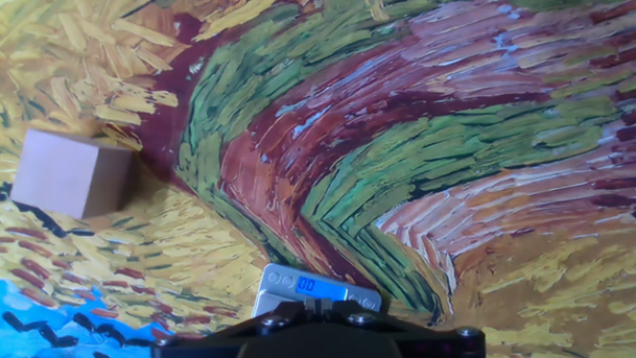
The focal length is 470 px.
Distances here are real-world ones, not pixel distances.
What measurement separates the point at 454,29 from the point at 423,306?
0.24m

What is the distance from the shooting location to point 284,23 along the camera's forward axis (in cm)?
41.6

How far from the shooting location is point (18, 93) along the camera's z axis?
0.43 metres

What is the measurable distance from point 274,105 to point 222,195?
9.2cm

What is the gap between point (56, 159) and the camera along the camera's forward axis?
0.37 meters

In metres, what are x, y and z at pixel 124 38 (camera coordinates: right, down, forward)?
(-0.171, -0.125, 0.424)

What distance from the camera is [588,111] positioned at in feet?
1.32

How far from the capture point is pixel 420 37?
0.41 metres

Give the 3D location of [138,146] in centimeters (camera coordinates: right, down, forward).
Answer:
(-16.0, -2.9, 42.5)

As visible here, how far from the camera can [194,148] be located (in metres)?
0.42

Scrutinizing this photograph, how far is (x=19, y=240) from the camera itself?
0.43 meters

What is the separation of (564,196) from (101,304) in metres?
0.42

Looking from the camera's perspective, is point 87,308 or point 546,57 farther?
point 87,308

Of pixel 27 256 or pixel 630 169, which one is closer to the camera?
pixel 630 169

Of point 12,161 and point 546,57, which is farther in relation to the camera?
point 12,161

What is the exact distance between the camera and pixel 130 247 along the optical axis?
42.8 cm

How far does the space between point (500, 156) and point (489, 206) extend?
4.5cm

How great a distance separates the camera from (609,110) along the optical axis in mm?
402

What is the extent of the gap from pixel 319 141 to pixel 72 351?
29.3 cm

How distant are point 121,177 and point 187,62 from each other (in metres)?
0.12

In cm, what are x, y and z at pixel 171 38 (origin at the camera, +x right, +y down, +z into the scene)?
(-12.9, -12.5, 42.2)
